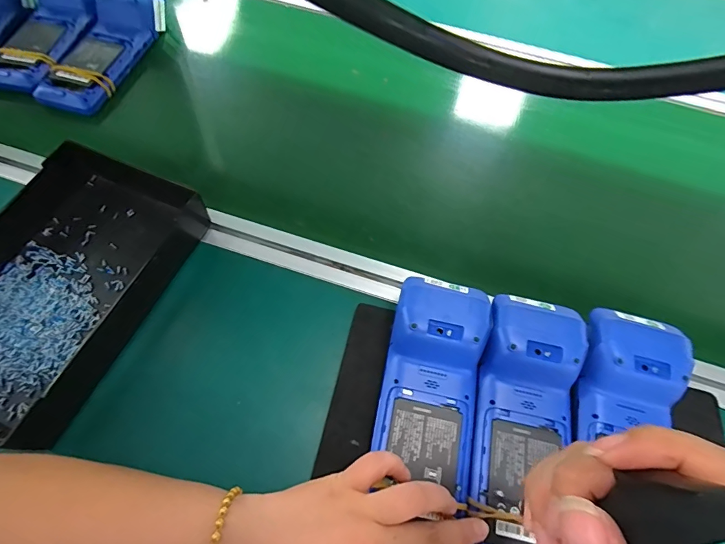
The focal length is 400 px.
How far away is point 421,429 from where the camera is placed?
1.071 ft

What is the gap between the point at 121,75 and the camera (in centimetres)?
53.9

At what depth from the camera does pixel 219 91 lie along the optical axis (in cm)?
92.7

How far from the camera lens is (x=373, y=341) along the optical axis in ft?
1.254

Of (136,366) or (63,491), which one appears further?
(136,366)

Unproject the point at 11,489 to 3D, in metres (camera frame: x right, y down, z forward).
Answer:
(-0.220, 0.137, 0.244)

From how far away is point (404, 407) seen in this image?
332 millimetres

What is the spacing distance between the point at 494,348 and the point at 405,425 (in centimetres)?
10.0

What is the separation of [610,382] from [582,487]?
21.3 cm

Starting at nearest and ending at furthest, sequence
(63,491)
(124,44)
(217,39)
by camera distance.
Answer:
(63,491) → (124,44) → (217,39)

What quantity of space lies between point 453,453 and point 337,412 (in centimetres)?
10.3

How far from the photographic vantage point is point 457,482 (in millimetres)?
314

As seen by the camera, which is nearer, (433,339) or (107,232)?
(433,339)

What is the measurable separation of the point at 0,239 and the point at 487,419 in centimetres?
48.0

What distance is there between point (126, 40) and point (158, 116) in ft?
0.468

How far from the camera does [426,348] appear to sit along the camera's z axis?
1.119 feet

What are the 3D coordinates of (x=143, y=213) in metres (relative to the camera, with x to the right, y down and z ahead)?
(-0.241, -0.064, 0.433)

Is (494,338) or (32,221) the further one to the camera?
(32,221)

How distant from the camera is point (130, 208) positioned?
1.421 feet

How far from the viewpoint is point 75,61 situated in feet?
1.735

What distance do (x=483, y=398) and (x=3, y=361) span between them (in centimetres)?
42.3

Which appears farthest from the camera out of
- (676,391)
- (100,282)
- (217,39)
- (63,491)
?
(217,39)

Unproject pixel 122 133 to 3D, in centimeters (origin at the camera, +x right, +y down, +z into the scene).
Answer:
(-35.7, -20.5, 58.5)
